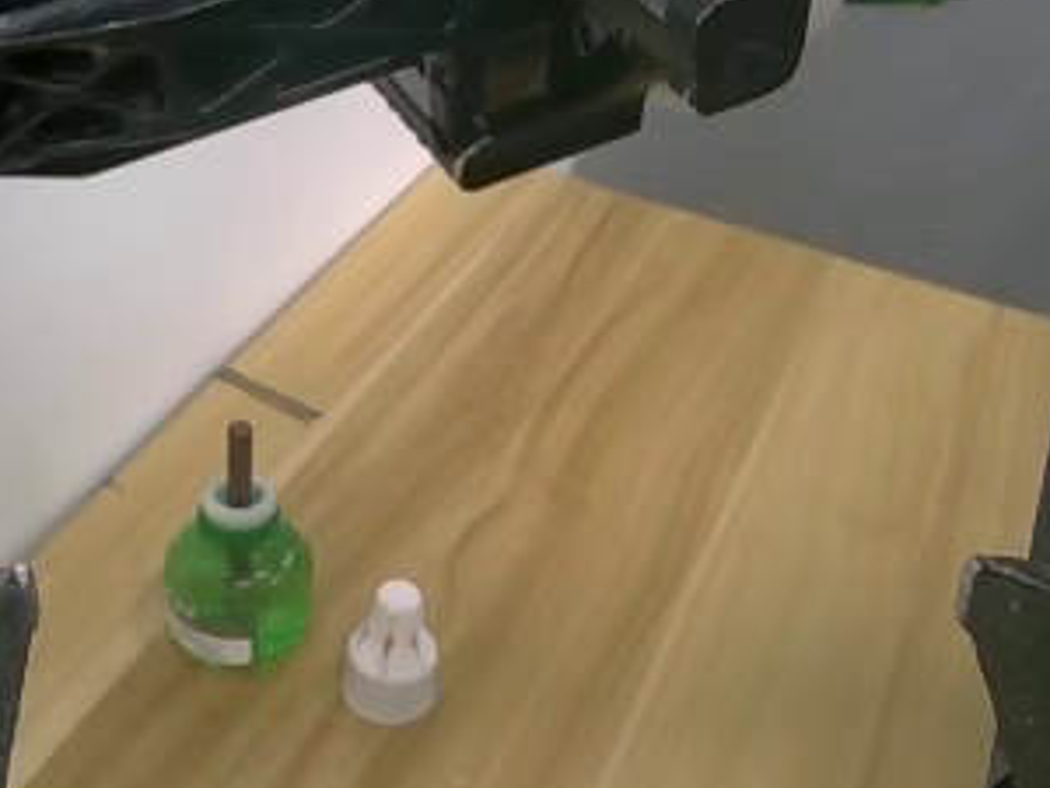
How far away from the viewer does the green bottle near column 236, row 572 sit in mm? 401mm
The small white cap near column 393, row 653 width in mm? 25mm
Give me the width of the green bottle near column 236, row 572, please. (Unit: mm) 39mm
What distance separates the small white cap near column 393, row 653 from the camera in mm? 397mm
